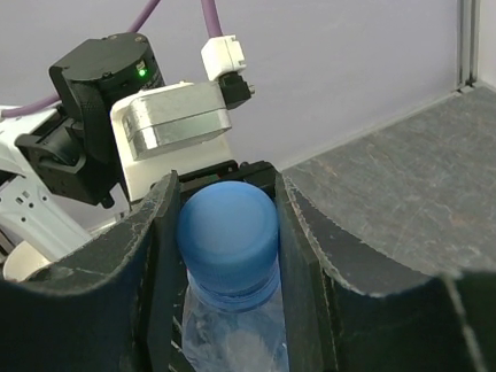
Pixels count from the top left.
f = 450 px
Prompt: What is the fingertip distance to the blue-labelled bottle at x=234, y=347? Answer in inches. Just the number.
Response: 3.0

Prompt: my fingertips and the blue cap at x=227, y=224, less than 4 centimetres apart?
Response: Yes.

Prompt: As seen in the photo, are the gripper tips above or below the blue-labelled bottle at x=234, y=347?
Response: Above.

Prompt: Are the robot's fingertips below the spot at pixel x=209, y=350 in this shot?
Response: No.

